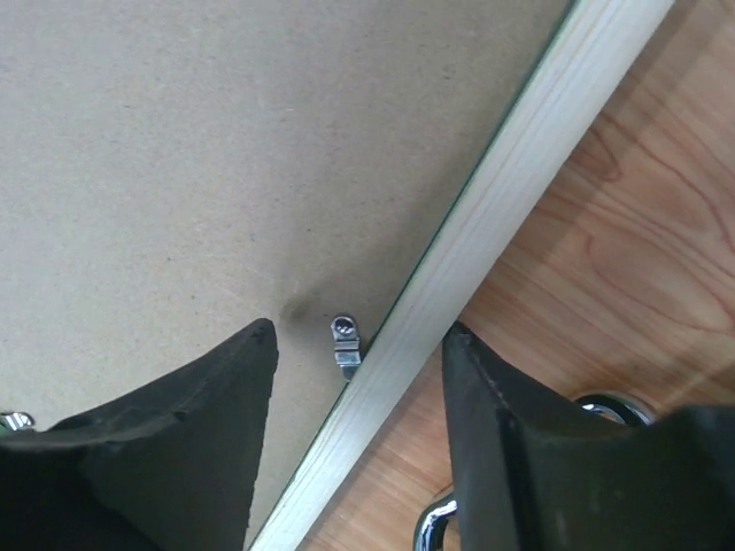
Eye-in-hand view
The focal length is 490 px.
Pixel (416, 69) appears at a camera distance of 11.9 centimetres.
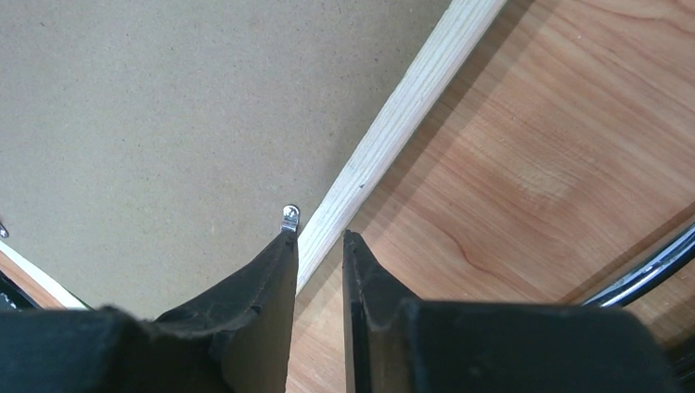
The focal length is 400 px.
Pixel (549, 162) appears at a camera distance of 15.8 centimetres.
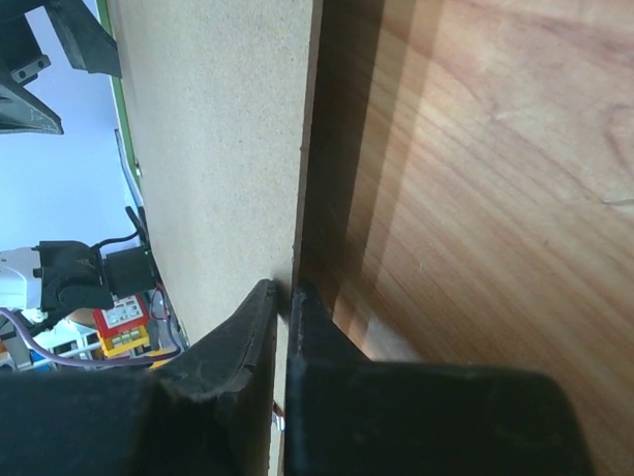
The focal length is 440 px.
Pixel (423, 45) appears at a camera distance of 9.0 centimetres.
